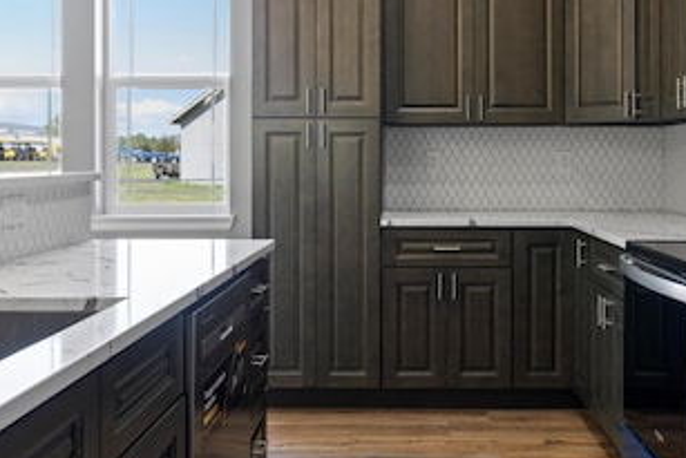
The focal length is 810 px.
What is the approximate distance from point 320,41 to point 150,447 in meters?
2.70

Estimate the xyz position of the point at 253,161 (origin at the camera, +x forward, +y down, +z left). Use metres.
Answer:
(4.02, -0.34, 0.44)

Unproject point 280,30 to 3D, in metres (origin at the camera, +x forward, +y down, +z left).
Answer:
(3.96, -0.98, 0.30)

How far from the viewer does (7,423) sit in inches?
39.3

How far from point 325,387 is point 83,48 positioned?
2364 mm

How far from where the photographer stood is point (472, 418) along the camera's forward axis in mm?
3927

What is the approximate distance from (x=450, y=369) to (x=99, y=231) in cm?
217

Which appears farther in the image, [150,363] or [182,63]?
[182,63]

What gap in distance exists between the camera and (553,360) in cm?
397

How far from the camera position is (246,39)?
459 centimetres

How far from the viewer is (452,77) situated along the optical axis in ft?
13.6

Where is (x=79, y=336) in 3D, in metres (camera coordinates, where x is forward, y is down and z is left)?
(1.34, 0.17, 0.42)

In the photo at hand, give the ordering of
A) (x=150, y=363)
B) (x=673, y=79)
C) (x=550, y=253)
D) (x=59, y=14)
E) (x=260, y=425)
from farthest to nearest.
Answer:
(x=59, y=14) → (x=550, y=253) → (x=673, y=79) → (x=260, y=425) → (x=150, y=363)

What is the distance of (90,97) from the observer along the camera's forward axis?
15.4ft

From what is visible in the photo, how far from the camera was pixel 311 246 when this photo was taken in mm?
4030

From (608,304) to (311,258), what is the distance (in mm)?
1470

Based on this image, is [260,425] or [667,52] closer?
[260,425]

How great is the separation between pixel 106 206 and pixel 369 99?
1783 millimetres

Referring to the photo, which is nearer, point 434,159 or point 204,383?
point 204,383

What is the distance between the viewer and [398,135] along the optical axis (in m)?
4.54

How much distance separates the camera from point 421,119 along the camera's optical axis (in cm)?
419

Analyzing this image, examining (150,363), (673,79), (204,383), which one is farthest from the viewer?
(673,79)

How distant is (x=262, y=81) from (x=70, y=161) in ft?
4.68
